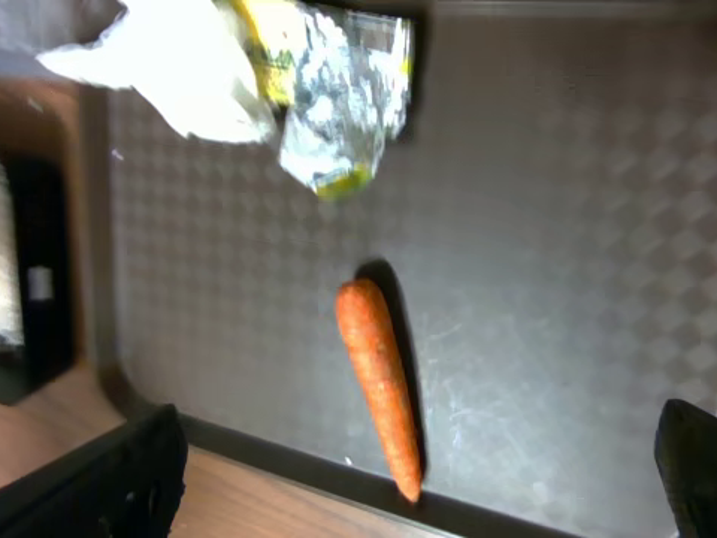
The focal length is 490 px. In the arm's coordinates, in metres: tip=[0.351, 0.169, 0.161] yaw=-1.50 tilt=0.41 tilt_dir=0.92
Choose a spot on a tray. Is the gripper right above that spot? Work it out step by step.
Tray: at (429, 495)
Going straight down, the gripper lands at: (511, 284)
Offset right in the image ≈ -0.045 m
Offset up in the image ≈ -0.135 m
Image right, in the arm's axes = (cos(yaw), sin(yaw)) = (cos(-1.50), sin(-1.50)) = (0.071, -0.997)
Image up, in the arm's axes = (-sin(yaw), cos(yaw)) = (0.997, 0.071)
Move = offset right · image right + offset up · image up = -0.045 · (0.071, -0.997) + (-0.135) · (0.997, 0.071) = (-0.138, 0.035) m
New position = tip + move = (0.351, 0.169) + (-0.138, 0.035) = (0.213, 0.204) m
Length of the move = √((-0.138)² + 0.035²) = 0.142 m
Lined up (within 0.02 m)? 0.142 ≥ 0.02, so no
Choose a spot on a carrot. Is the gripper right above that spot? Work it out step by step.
Carrot: at (381, 384)
Going straight down, the gripper lands at: (511, 284)
Offset right in the image ≈ -0.065 m
Offset up in the image ≈ -0.057 m
Image right, in the arm's axes = (cos(yaw), sin(yaw)) = (cos(-1.50), sin(-1.50)) = (0.071, -0.997)
Image up, in the arm's axes = (-sin(yaw), cos(yaw)) = (0.997, 0.071)
Move = offset right · image right + offset up · image up = -0.065 · (0.071, -0.997) + (-0.057) · (0.997, 0.071) = (-0.061, 0.061) m
New position = tip + move = (0.351, 0.169) + (-0.061, 0.061) = (0.290, 0.230) m
Length of the move = √((-0.061)² + 0.061²) = 0.086 m
Lined up (within 0.02 m)? 0.086 ≥ 0.02, so no
